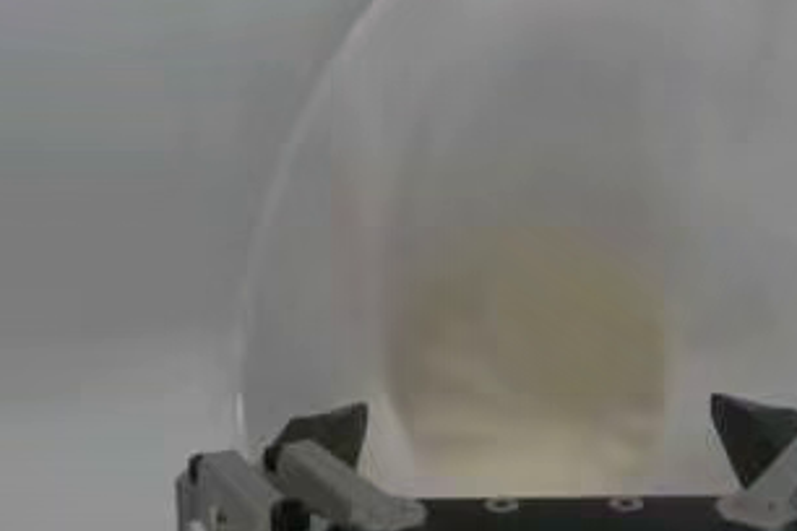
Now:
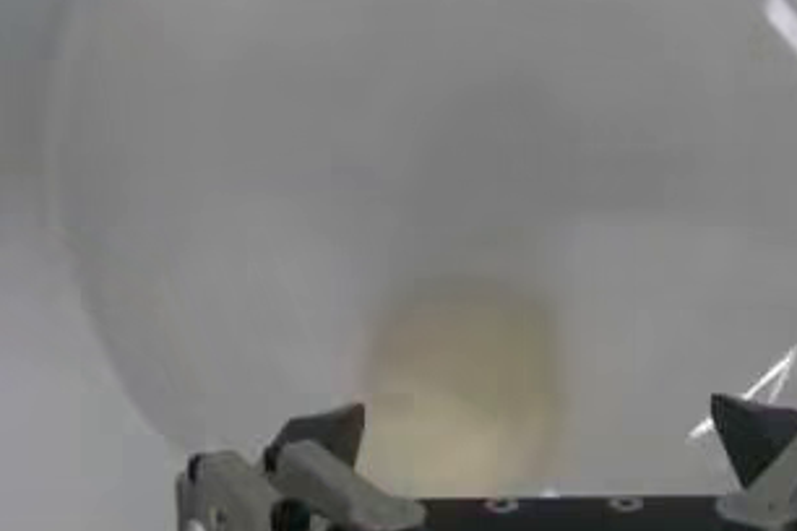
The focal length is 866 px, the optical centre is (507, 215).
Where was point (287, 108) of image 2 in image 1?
[506, 308]
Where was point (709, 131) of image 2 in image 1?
out of view
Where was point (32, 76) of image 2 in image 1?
[214, 270]
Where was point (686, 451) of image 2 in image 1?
out of view
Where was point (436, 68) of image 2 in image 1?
[683, 260]
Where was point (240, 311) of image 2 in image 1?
out of view
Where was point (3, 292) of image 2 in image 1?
[163, 528]
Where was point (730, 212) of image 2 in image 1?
out of view
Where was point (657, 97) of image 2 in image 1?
out of view
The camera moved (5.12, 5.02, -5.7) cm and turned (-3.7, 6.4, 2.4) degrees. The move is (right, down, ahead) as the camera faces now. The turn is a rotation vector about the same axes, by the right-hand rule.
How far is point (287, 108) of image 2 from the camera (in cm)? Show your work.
Match in image 1: (506, 308)
Lens distortion: small
Without the rotation = (506, 308) rotated by (3.7, -6.4, -2.4) degrees = (412, 254)
Shift in y = 254 - 108 = 146 px
Pixels from centre = 254 - 215 = 39 px
Depth = (focal length × move down - pixels from centre × move ahead) / shift = (866 × 5.02 - 39 × (-5.7)) / 146 = (4347.32 - (-222.3)) / 146 = 4569.62 / 146 = 31.3 cm
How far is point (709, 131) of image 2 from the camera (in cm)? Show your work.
Match in image 1: out of view, so can't triangulate
Depth ≈ 36.3 cm
